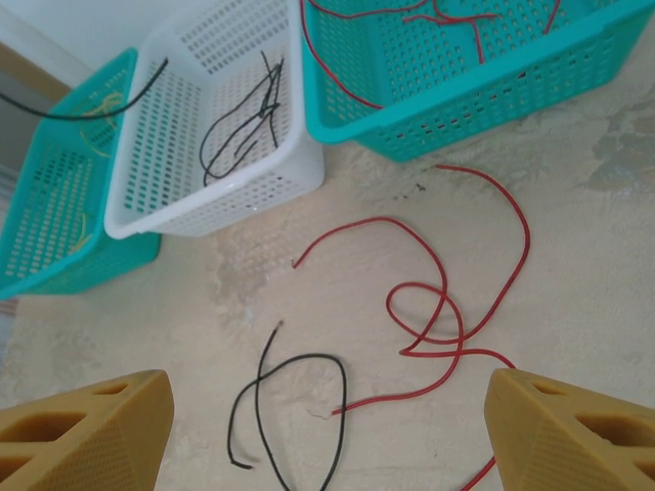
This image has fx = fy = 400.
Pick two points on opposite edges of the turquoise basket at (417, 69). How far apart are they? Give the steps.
Real size ≈ 24.1 cm
Edges: (304, 80), (609, 80)
Apparent size = 609 − 304 = 305 px
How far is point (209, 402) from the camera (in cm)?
41.2
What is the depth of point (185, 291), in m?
0.493
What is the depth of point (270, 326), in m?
0.406
